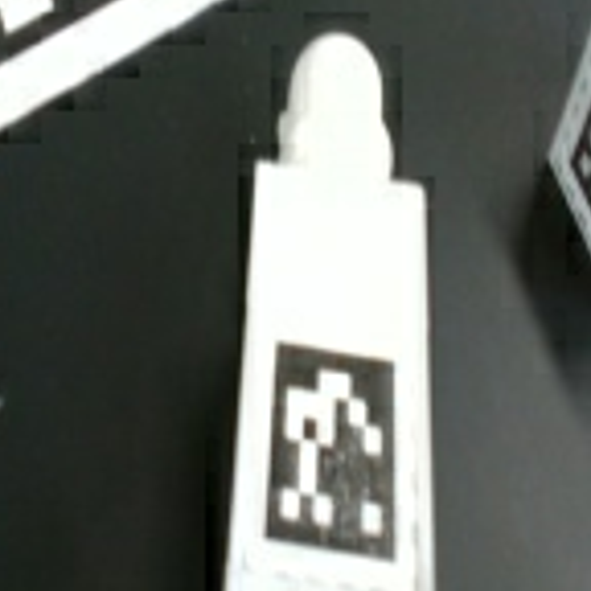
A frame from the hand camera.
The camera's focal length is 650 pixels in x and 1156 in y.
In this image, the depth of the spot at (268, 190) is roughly eleven centimetres.
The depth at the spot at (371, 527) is ten centimetres.
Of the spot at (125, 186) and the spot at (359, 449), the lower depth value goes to the spot at (359, 449).
